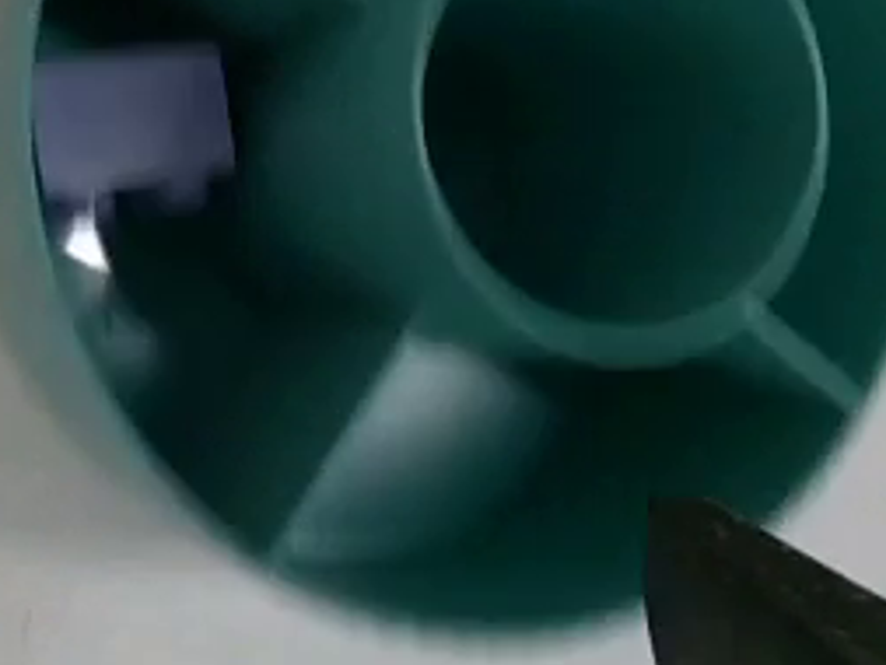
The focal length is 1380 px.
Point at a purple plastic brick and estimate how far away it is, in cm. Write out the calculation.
Position in the image: (131, 120)
Endpoints: (134, 50), (134, 190)
Apparent span = 190 - 50 = 140 px
Real span ≈ 2.2 cm
Distance = focal length * real span / apparent span = 1380 * 2.2 / 140 = 21.7 cm
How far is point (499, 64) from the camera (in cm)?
24.0
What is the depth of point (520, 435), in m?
0.280
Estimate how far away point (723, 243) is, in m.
0.196
